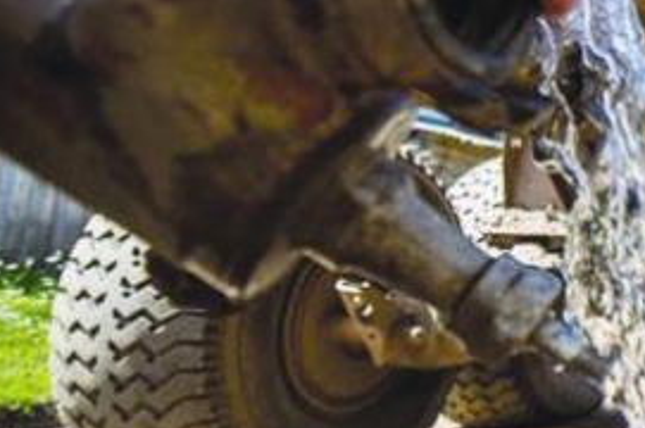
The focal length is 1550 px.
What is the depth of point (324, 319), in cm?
369.8
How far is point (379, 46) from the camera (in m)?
1.373
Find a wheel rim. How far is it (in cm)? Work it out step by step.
Position in the image: (324, 348)
Opposite edges: (296, 277), (351, 412)
Span in pixels = √((351 - 296)² + (412 - 277)²) = 146 px
Physical span ≈ 35.0 cm
Distance from the camera = focal length × physical span / span in pixels = 1550 × 35.0 / 146 = 371.6 cm
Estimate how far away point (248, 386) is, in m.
3.507
